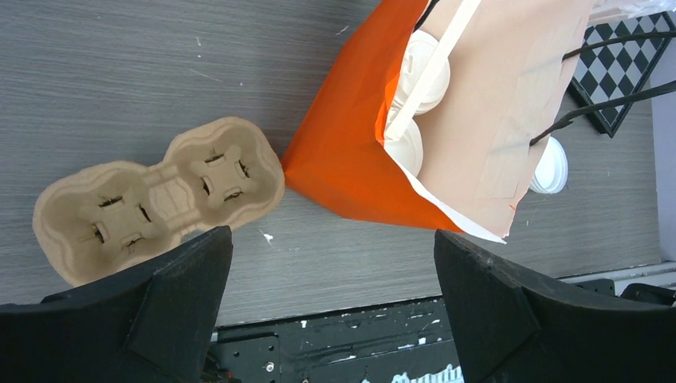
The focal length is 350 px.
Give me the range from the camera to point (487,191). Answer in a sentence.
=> Seen from the camera, point (487,191) lies at a depth of 24.2 centimetres.
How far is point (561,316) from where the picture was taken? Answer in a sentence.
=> In this image, the depth of point (561,316) is roughly 6.5 centimetres.
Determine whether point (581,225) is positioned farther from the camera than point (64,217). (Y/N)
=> Y
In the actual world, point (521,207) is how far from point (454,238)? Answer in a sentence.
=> Taking depth into account, point (521,207) and point (454,238) are 50.9 centimetres apart.
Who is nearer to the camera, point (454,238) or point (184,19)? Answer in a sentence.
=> Of point (184,19) and point (454,238), the one nearer the lens is point (454,238).
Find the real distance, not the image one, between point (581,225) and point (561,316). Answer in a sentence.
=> The straight-line distance between point (581,225) and point (561,316) is 67.4 centimetres.
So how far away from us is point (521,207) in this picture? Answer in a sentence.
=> Point (521,207) sits 56.3 centimetres from the camera.
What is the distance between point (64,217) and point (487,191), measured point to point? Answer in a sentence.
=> The direct distance between point (64,217) and point (487,191) works out to 35.4 centimetres.
